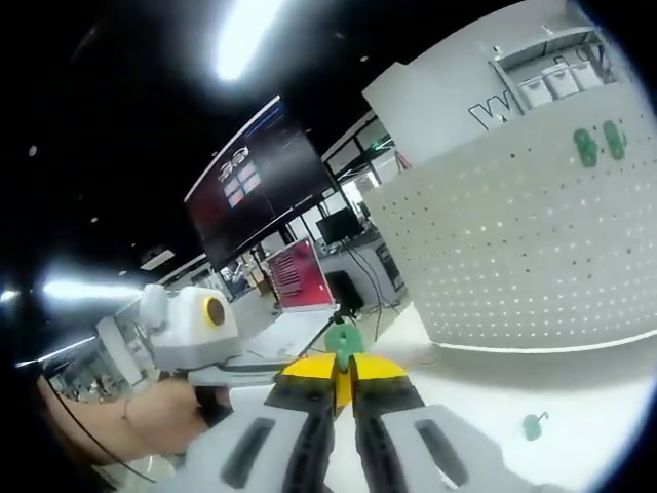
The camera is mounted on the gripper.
closest between the spot at (375, 310) and the spot at (510, 140)	The spot at (510, 140).
range to the spot at (359, 264)	2.67 meters.
the spot at (384, 307) distance from lens	2.63 meters.
Euclidean distance the spot at (384, 307) to the spot at (202, 264)	4.91 meters.
the spot at (482, 303) depth from viewpoint	0.30 meters.
the spot at (445, 133) distance from lens	2.15 meters.
